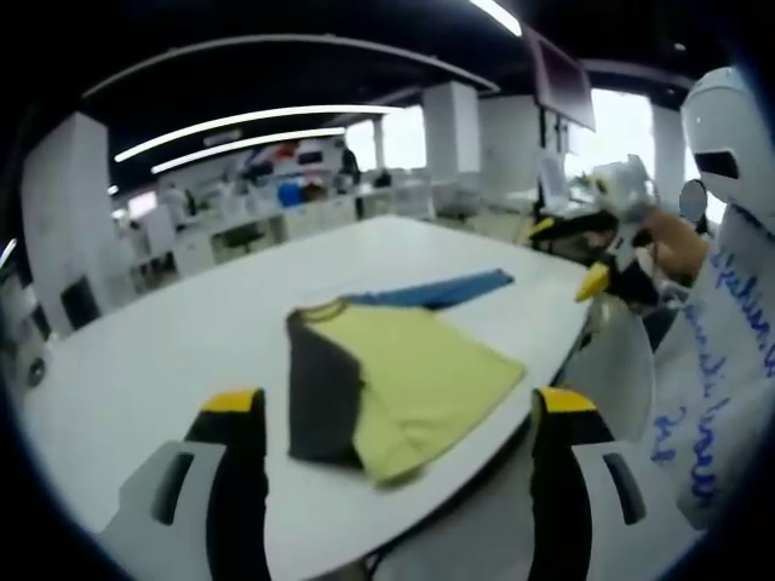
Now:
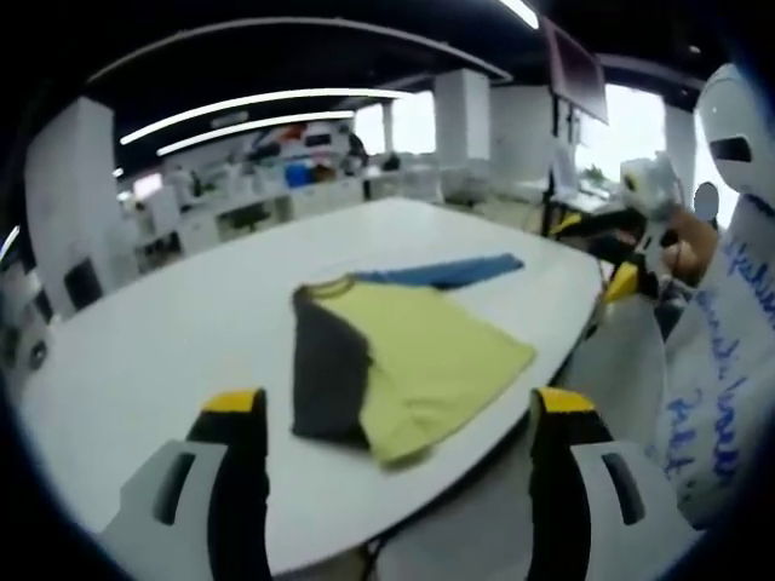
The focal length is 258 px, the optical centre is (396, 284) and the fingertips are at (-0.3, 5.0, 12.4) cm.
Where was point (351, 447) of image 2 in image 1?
[346, 468]
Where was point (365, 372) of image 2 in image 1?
[357, 395]
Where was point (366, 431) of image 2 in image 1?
[360, 453]
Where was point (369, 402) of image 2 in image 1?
[363, 424]
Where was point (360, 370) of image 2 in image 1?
[353, 393]
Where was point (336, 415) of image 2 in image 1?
[330, 438]
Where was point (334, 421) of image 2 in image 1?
[329, 444]
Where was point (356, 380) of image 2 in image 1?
[349, 403]
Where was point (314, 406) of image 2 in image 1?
[309, 428]
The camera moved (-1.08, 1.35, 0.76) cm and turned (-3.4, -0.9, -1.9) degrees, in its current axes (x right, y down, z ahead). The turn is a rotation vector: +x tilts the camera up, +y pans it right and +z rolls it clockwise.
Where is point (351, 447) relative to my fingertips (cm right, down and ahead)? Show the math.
Same point in image 1: (346, 468)
Lens distortion: too large to triangulate
Depth by eye ~ 26.3 cm
Right of the camera ~ -5.3 cm
Down from the camera ~ 19.8 cm
From the fingertips = (right, down, depth) - fingertips = (-5.3, 19.8, 26.3) - (-0.3, 5.0, 12.4) = (-5.0, 14.8, 13.9) cm
Between the fingers? no
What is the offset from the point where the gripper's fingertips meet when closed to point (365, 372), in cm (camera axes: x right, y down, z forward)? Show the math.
Same point in image 1: (357, 395)
Lens distortion: small
Corrected for the turn = (357, 395) rotated by (3.4, 0.9, 1.9) degrees = (359, 376)
Shift in x = 359 - 365 = -6 px, too small to triangulate
Depth by eye ~ 35.1 cm
Right of the camera ~ -4.4 cm
Down from the camera ~ 12.6 cm
From the fingertips = (right, down, depth) - fingertips = (-4.4, 12.6, 35.1) - (-0.3, 5.0, 12.4) = (-4.1, 7.6, 22.7) cm
Between the fingers? no
